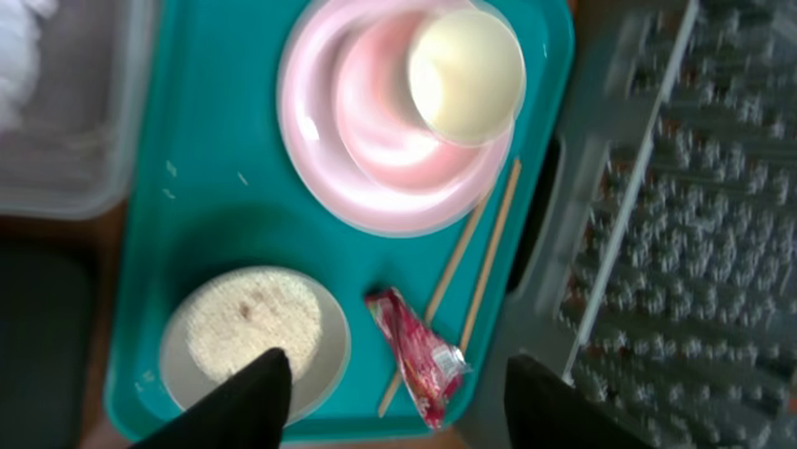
Input: Shift the hand to face the napkin at (23, 56): how much over and up or down, in cm? A rough figure will do. Format: JSON Use signs: + is right and down.
Output: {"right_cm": -21, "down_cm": -6}
Input: how far ahead along the gripper direction is the napkin at (23, 56)
Answer in cm. A rough figure will do. Format: JSON
Output: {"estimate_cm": 17}
